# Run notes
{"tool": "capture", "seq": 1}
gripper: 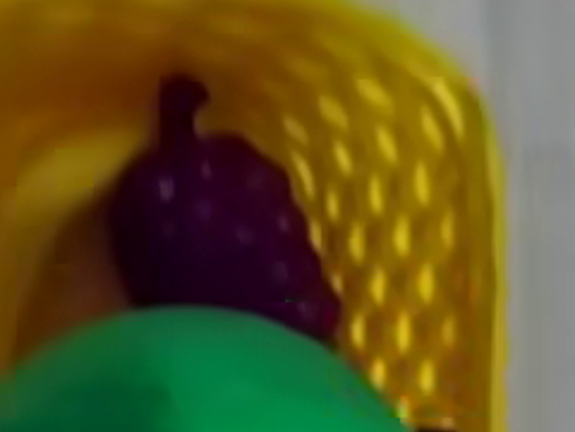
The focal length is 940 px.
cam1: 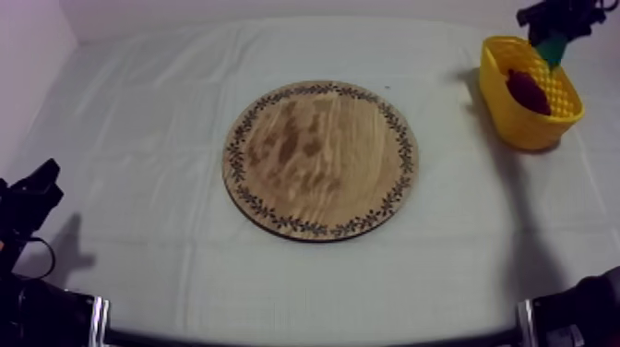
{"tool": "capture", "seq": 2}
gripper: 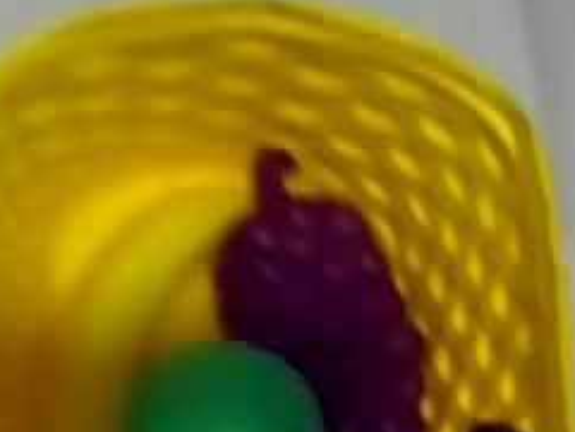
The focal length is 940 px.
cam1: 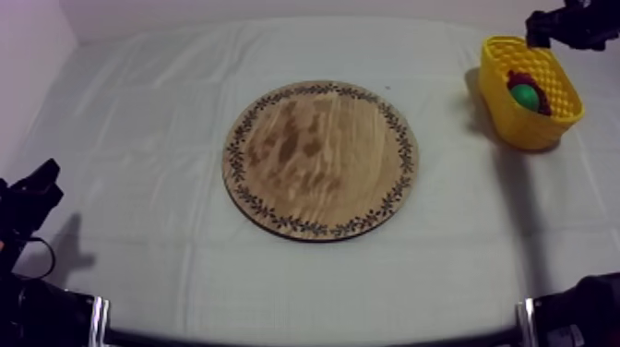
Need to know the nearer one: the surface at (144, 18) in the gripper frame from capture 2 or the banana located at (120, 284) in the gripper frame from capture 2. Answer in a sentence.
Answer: Depth-wise, of the surface at (144, 18) in the gripper frame from capture 2 and the banana located at (120, 284) in the gripper frame from capture 2, the nearer is the surface at (144, 18) in the gripper frame from capture 2.
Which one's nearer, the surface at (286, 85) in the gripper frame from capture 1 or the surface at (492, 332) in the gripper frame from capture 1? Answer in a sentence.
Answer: Between the surface at (286, 85) in the gripper frame from capture 1 and the surface at (492, 332) in the gripper frame from capture 1, the one more in the foreground is the surface at (492, 332) in the gripper frame from capture 1.
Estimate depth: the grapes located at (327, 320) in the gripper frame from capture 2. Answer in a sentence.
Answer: The grapes located at (327, 320) in the gripper frame from capture 2 has a depth from the camera of 309 mm.
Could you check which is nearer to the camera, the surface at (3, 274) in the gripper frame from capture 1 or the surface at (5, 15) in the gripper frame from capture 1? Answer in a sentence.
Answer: Of the surface at (3, 274) in the gripper frame from capture 1 and the surface at (5, 15) in the gripper frame from capture 1, the lower depth value goes to the surface at (5, 15) in the gripper frame from capture 1.
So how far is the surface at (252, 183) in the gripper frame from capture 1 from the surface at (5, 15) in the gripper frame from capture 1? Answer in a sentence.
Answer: The surface at (252, 183) in the gripper frame from capture 1 and the surface at (5, 15) in the gripper frame from capture 1 sit about 92 mm from each other.
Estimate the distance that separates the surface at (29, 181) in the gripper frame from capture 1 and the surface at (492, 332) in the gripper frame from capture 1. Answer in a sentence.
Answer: Measured in 3D, the distance from the surface at (29, 181) in the gripper frame from capture 1 to the surface at (492, 332) in the gripper frame from capture 1 is 147 mm.
